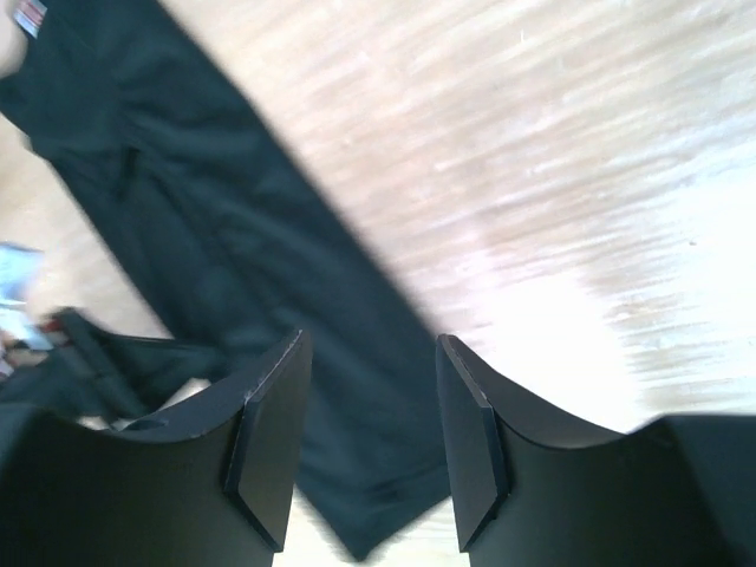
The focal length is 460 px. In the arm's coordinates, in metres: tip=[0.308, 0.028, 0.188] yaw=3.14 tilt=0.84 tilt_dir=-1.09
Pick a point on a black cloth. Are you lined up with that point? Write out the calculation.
Black cloth: pixel (221, 233)
Where the gripper would land if it went straight down: (497, 275)
Gap right in the image ≈ -0.227 m
Gap up in the image ≈ 0.022 m
Image right, in the arm's axes = (cos(yaw), sin(yaw)) = (cos(3.14), sin(3.14)) = (-1.000, 0.002)
Image up, in the arm's axes = (-sin(yaw), cos(yaw)) = (-0.002, -1.000)
Move = gap right × image right + gap up × image up = -0.227 × (-1.000, 0.002) + 0.022 × (-0.002, -1.000) = (0.227, -0.022) m
Target = tip + move = (0.308, 0.028) + (0.227, -0.022) = (0.535, 0.006) m
Length of the move = √(0.227² + (-0.022)²) = 0.228 m
Lined up (within 0.02 m)? 0.228 ≥ 0.02, so no
